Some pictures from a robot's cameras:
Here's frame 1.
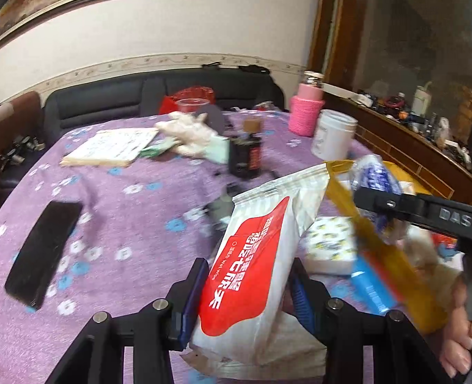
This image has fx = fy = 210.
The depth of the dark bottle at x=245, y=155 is 0.32m.
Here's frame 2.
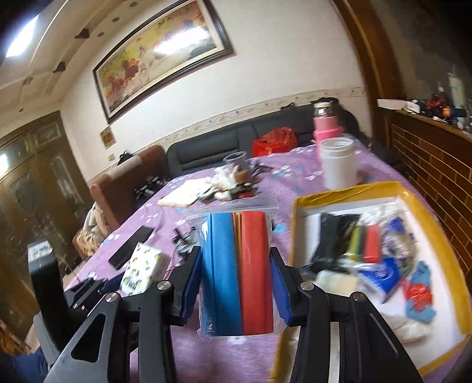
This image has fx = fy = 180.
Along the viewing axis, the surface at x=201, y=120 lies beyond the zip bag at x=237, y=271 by 1.64m.
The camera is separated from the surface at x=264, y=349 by 0.15m.
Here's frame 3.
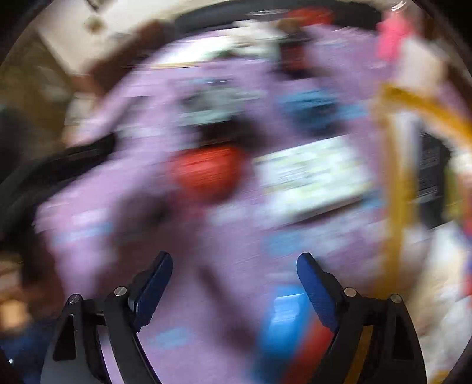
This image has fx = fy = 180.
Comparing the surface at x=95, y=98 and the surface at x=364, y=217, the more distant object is the surface at x=95, y=98.
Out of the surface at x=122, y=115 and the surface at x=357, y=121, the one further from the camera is the surface at x=122, y=115.
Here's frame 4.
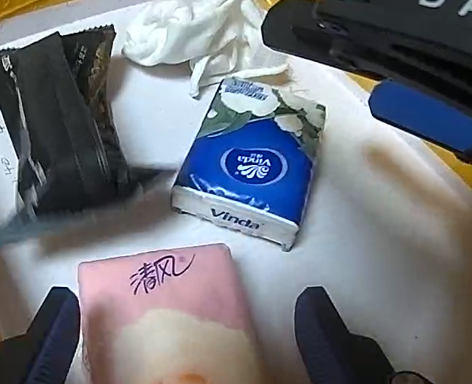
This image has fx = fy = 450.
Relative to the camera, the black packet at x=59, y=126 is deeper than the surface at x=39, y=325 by 0.07m.
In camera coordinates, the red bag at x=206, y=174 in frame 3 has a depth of 0.13m.
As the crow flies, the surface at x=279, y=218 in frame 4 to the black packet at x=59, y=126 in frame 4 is 0.09m.
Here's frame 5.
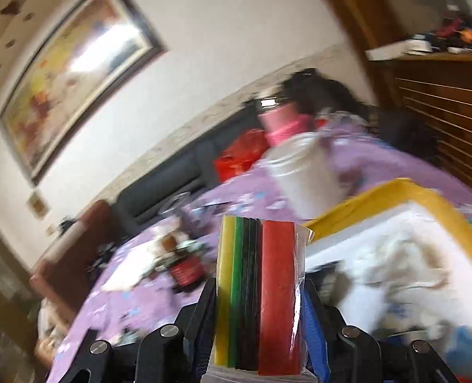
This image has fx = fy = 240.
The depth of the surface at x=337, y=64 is 1.45m.
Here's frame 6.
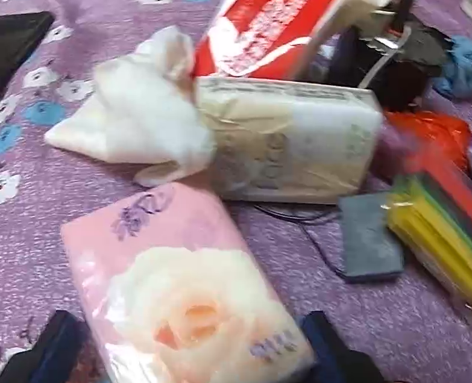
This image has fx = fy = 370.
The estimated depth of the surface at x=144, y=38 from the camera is 0.22m.
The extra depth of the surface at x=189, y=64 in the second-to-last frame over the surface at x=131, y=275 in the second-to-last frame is 0.99m.
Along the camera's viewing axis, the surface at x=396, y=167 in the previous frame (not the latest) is 0.30m out.
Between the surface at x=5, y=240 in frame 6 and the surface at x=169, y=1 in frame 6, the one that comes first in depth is the surface at x=5, y=240 in frame 6.
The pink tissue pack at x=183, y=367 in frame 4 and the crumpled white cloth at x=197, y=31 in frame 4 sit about 0.16m from each other.
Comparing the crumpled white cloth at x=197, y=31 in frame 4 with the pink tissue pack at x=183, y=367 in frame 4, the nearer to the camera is the pink tissue pack.
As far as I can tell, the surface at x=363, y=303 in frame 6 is 0.13m from the camera.
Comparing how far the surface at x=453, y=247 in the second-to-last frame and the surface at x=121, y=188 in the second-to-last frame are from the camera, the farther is the surface at x=121, y=188 in the second-to-last frame.
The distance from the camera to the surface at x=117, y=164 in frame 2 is 2.27m.
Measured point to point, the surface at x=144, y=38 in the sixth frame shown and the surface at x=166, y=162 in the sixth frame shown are 0.14m apart.
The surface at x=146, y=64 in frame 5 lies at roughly 1.53m from the camera.
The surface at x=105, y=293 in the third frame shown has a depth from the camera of 0.14m.
